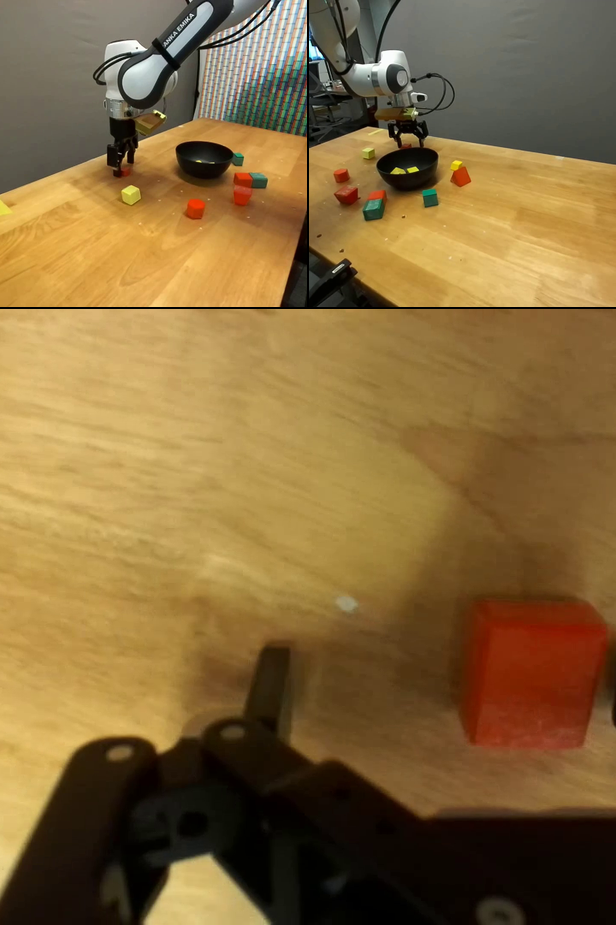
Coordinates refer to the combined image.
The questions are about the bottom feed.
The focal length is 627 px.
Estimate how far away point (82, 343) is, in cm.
13.1
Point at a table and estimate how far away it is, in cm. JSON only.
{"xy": [81, 439], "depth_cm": 13.9}
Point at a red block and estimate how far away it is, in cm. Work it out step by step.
Pixel: (535, 679)
Opposite edges: (534, 748), (535, 599)
Span in pixels = √((535 − 534)² + (748 − 599)²) = 149 px
Real span ≈ 3.5 cm
Depth = focal length × real span / span in pixels = 627 × 3.5 / 149 = 14.7 cm
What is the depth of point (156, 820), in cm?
10.9
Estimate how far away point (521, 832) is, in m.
0.092
